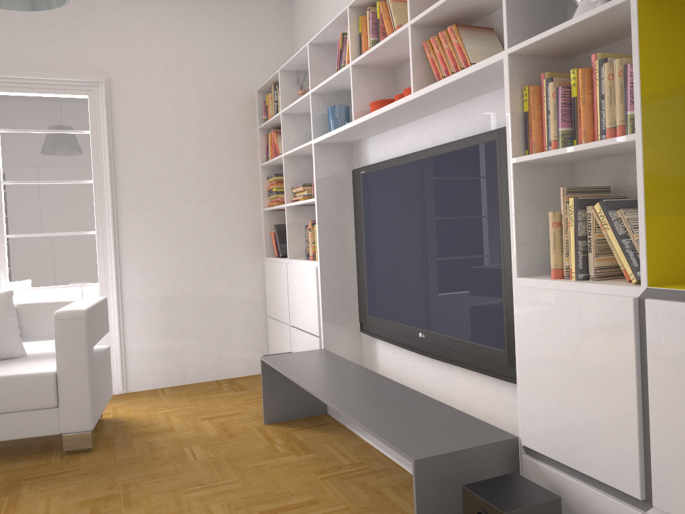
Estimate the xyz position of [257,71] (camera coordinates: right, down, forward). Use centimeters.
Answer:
(-74, -151, 518)

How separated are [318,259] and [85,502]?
194 centimetres

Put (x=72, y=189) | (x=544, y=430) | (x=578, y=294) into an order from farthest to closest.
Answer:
(x=72, y=189) > (x=544, y=430) > (x=578, y=294)

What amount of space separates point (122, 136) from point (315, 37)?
189 cm

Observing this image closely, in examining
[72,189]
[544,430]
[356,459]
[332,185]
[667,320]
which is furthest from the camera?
[72,189]

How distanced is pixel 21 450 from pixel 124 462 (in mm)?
764

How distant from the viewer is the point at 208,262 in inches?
198

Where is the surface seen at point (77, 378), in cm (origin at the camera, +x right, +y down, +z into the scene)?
(-153, 77, 341)

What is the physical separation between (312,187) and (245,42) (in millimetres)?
1639

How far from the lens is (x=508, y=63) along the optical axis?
6.91 feet

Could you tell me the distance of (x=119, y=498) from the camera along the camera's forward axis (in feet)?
9.23

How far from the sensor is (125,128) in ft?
15.6

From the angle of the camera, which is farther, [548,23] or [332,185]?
[332,185]

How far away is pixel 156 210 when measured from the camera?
15.9 ft

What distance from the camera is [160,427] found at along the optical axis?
3.85 metres

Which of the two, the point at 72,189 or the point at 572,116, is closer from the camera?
the point at 572,116

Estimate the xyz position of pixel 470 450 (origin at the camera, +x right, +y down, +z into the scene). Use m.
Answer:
(0.45, 0.72, 2.08)

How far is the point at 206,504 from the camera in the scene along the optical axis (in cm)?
270

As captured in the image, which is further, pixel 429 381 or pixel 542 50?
pixel 429 381

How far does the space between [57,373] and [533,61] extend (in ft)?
9.79

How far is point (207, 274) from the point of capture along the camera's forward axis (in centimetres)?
502

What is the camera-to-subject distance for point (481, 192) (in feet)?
8.58

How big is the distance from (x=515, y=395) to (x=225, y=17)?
400cm
